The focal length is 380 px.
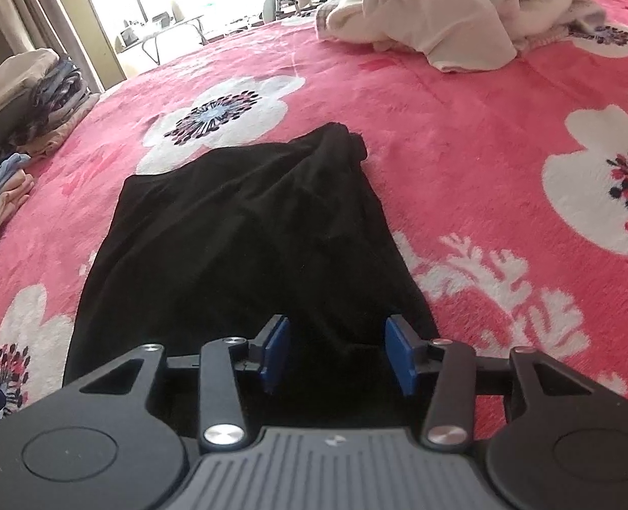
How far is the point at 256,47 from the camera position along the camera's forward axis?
638 millimetres

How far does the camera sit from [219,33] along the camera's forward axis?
93.73 inches

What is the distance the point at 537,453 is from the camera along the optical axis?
0.048 m

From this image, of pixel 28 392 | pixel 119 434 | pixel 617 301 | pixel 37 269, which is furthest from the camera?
pixel 37 269

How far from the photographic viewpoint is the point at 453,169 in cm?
24.5

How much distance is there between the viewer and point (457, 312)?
171mm

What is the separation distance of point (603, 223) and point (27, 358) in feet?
1.396

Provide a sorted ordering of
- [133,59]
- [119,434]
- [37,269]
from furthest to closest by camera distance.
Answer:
1. [133,59]
2. [37,269]
3. [119,434]

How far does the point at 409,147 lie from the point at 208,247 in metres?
0.166

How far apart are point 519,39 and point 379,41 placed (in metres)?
0.199

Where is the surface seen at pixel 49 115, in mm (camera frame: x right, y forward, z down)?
(-548, 602, -278)

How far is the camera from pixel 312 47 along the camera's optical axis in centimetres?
56.0

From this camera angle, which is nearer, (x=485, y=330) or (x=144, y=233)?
(x=485, y=330)

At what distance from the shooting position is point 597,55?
1.077 ft

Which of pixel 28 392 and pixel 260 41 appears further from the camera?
pixel 260 41

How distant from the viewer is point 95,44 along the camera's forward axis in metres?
1.593

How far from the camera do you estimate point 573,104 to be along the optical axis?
26.7 cm

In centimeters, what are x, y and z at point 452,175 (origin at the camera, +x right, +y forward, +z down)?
(9.3, 24.2, -5.4)

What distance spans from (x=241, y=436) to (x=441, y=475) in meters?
0.033

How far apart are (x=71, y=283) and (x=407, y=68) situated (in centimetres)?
41.9

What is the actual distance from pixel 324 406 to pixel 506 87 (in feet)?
1.097

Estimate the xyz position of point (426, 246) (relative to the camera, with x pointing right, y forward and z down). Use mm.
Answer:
(62, 206, -5)

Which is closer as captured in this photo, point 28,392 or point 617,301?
point 617,301
